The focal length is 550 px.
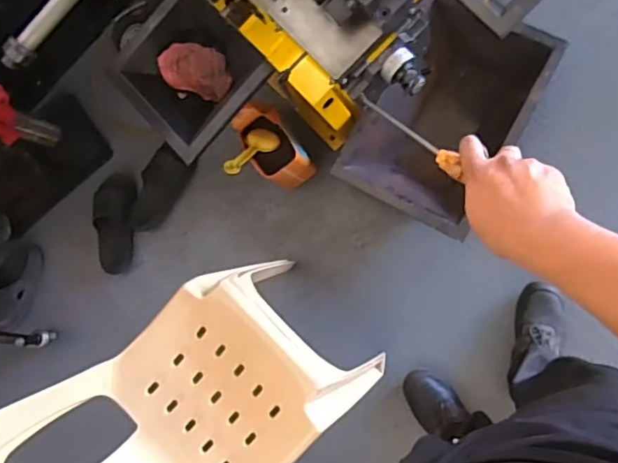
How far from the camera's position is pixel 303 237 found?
4.698 feet

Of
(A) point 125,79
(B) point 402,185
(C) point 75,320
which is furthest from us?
(C) point 75,320

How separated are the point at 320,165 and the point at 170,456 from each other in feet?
2.44

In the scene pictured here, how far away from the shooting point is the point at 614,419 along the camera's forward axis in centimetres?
49.7

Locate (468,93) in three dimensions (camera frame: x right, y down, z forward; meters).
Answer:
(0.388, -0.335, 1.332)

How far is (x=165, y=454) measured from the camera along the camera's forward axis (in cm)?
103.0

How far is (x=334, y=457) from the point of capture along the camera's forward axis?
142.9cm

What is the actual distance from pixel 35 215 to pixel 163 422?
79.8 centimetres

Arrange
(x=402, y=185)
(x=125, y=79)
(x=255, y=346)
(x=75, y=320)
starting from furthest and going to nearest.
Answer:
(x=75, y=320) > (x=402, y=185) > (x=125, y=79) > (x=255, y=346)

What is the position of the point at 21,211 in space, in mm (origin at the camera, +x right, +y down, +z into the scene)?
(-766, -54, 1538)

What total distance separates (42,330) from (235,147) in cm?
69.8

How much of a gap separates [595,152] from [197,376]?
1.01m

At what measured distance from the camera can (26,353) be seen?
1.50 meters

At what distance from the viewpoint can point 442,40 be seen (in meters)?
1.31

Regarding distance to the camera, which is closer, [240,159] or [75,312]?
[240,159]

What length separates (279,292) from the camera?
1411mm

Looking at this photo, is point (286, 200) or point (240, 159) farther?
point (286, 200)

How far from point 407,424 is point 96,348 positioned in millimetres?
834

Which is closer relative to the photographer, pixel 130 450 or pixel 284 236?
pixel 130 450

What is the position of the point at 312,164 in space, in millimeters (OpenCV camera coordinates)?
(9, -167, 1389)

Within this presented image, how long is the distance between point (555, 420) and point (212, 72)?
979 mm

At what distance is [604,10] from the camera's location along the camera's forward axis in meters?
1.26

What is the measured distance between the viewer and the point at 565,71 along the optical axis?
1263mm
